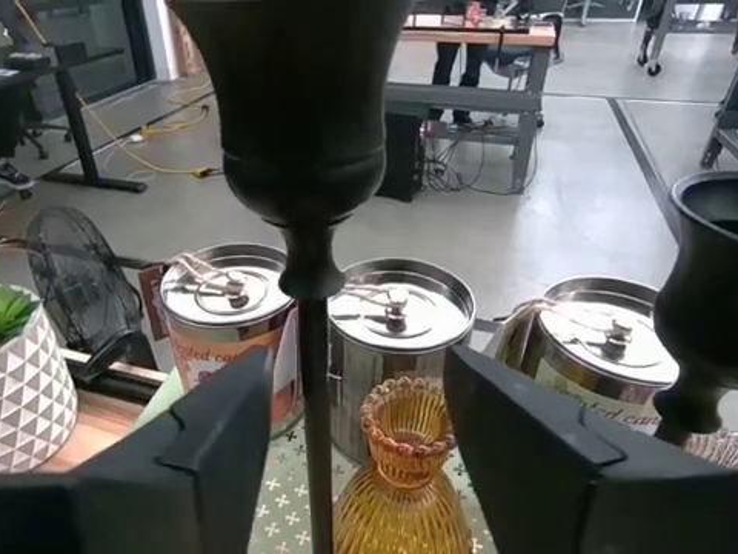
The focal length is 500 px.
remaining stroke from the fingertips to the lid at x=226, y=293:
15 centimetres
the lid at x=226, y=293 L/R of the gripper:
Left
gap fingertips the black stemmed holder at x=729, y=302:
6 centimetres
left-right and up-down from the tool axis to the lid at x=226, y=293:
Left 6 centimetres, then down 4 centimetres
